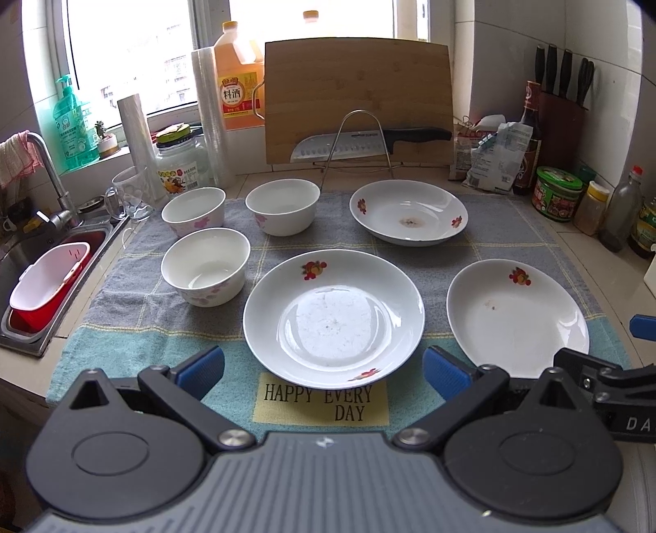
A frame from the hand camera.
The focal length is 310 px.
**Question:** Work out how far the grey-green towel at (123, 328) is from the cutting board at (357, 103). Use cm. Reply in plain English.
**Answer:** distance from the grey-green towel at (123, 328) to the cutting board at (357, 103) is roughly 51 centimetres

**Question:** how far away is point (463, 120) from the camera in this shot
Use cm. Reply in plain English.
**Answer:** The image puts point (463, 120) at a depth of 53 centimetres.

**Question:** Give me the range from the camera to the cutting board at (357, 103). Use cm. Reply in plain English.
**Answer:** Relative to the camera, the cutting board at (357, 103) sits at a depth of 48 centimetres.

